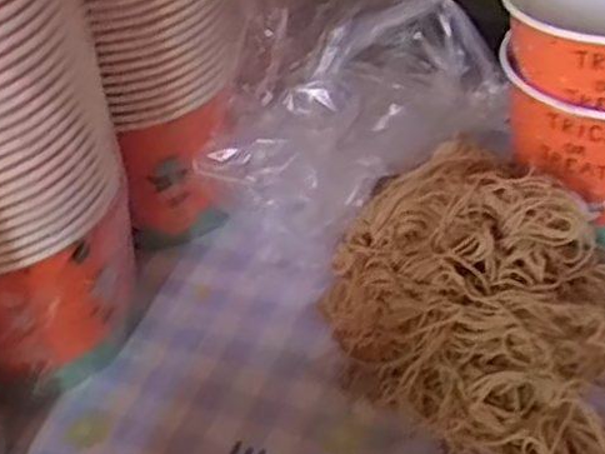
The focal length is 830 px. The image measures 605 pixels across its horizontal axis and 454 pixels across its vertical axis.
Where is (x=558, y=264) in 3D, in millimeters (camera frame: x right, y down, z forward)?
(178, 26, 584)

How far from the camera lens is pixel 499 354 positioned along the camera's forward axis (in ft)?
1.74

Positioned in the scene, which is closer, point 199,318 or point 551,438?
point 551,438

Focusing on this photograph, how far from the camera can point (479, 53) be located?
71.8cm

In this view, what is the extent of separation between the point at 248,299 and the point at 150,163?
0.426ft

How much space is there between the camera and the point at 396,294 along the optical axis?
55.9 centimetres

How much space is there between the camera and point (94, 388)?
60.1cm

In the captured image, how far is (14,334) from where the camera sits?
54.5 cm

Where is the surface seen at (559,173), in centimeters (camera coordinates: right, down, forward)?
(19.3, -4.0, 62.8)

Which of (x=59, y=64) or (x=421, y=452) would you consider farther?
(x=421, y=452)

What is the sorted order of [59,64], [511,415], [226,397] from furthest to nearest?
[226,397], [511,415], [59,64]

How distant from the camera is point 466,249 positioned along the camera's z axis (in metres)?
0.57

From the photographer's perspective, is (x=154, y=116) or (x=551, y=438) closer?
(x=551, y=438)

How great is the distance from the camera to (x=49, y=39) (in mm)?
457

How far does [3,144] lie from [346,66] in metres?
0.33

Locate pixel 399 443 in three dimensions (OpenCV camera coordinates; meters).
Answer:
(0.063, 0.141, 0.547)

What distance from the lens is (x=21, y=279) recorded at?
0.51 metres

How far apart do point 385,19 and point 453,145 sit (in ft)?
0.41

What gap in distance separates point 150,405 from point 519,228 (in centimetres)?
28.2

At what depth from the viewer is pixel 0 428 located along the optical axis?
0.55m

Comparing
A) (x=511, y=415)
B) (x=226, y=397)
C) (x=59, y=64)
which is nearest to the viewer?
(x=59, y=64)

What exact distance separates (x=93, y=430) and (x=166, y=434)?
0.165 ft

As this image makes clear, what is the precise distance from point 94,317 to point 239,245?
16.0 centimetres
